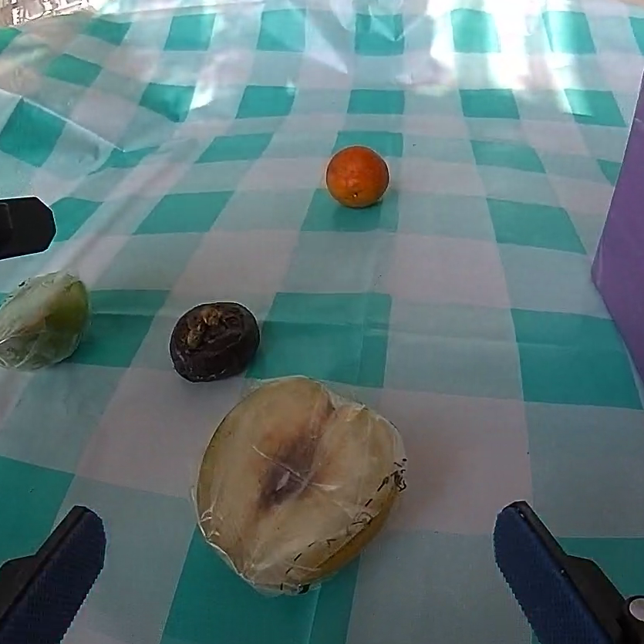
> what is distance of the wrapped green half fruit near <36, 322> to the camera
7.2 inches
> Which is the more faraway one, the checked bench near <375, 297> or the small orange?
the small orange
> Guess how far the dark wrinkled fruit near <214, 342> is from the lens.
7.2 inches
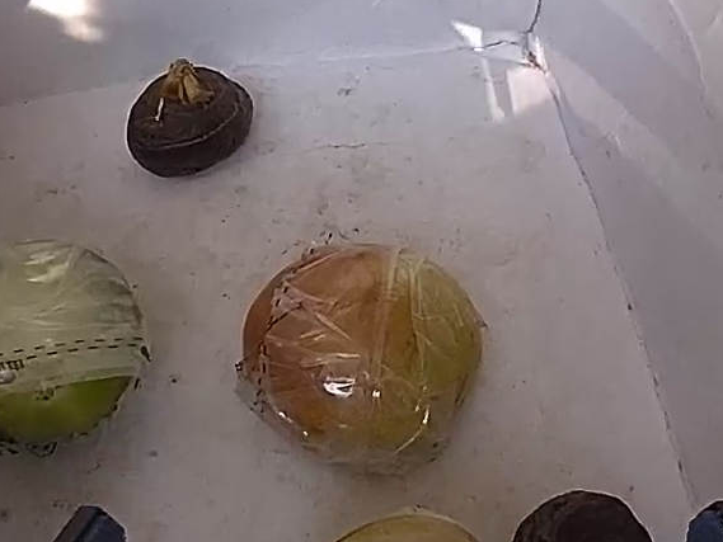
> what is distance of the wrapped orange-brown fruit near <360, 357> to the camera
7.2 inches
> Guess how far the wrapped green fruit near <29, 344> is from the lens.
6.5 inches
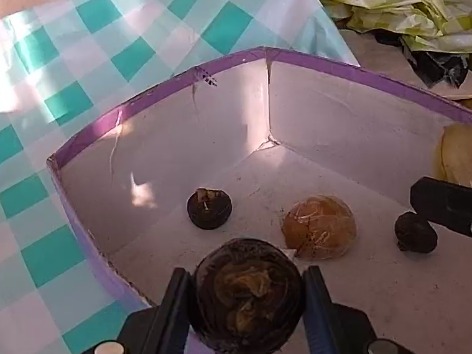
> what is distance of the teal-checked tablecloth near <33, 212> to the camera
14.2 inches
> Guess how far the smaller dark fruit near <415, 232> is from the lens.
11.6 inches
